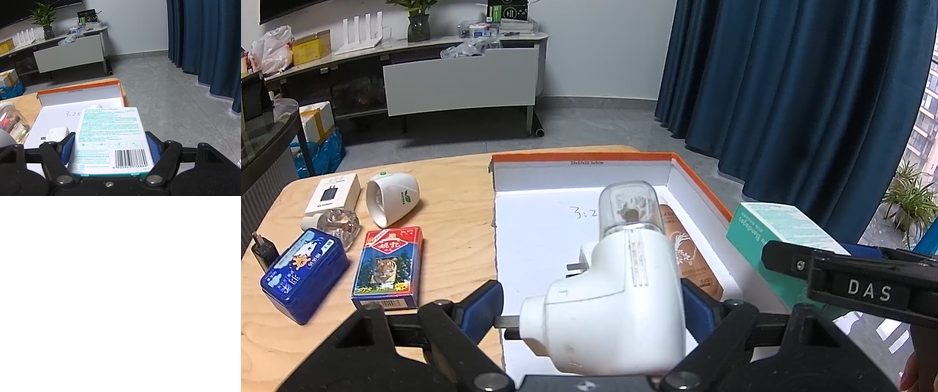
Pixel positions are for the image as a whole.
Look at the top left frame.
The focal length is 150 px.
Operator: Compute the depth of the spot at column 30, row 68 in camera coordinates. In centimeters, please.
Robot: About 138 cm.
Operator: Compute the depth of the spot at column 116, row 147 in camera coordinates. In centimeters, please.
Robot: About 11 cm.
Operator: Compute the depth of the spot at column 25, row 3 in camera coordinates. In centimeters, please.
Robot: About 121 cm.
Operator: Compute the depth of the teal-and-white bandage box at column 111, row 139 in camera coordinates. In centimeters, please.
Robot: About 12 cm.
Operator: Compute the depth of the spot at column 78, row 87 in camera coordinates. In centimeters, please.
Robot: About 38 cm.
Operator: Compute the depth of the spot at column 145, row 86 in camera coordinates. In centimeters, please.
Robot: About 123 cm.
